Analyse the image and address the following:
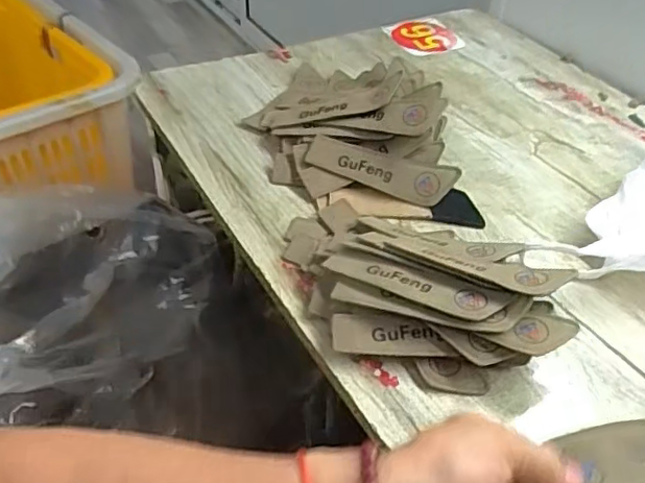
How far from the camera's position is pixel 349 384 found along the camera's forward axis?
47.2cm

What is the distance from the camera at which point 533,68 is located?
0.899 m

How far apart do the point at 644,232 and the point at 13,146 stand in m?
0.935

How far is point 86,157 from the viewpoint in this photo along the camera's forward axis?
1.150 meters

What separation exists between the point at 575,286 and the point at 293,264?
264mm

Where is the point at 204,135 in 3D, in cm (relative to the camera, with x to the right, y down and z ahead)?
(-13.7, -12.5, 72.9)

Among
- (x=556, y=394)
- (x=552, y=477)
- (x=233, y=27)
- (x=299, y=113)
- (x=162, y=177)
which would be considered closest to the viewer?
(x=552, y=477)

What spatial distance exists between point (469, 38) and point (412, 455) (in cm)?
82.3

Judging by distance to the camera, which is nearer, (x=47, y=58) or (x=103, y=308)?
(x=103, y=308)

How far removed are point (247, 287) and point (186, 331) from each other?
0.141 m

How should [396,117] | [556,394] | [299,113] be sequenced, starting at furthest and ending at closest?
[299,113] → [396,117] → [556,394]

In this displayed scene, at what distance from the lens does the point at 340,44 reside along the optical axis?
3.022 ft

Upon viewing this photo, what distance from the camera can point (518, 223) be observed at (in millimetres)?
629

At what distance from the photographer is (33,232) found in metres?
0.913

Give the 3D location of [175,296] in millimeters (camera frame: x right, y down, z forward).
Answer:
(-206, 78, 895)

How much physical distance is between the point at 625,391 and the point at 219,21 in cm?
245.4

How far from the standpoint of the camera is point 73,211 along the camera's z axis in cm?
91.7

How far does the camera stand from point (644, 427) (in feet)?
1.153

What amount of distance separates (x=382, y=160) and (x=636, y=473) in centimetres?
38.5

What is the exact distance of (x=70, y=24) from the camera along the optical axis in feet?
4.220

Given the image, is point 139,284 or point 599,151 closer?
point 599,151

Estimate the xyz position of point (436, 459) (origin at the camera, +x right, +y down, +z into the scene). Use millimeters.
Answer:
(55, 105, 295)

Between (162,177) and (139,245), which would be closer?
(139,245)
